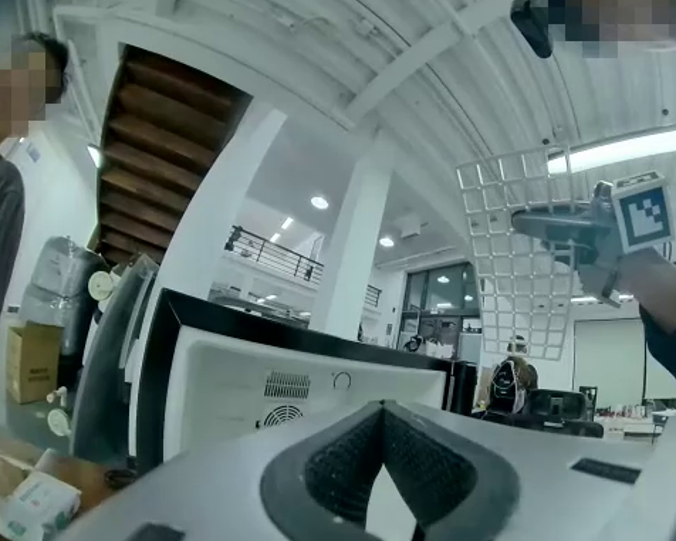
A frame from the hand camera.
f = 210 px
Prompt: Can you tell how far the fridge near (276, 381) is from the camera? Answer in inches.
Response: 14.4 inches

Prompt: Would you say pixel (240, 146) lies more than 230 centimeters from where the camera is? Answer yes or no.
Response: No

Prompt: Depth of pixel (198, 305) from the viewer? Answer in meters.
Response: 0.152 meters

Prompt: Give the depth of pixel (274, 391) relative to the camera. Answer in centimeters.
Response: 36.0 centimeters

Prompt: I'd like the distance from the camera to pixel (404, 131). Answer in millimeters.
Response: 1600 millimeters

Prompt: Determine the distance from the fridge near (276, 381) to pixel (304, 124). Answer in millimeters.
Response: 1734 millimeters

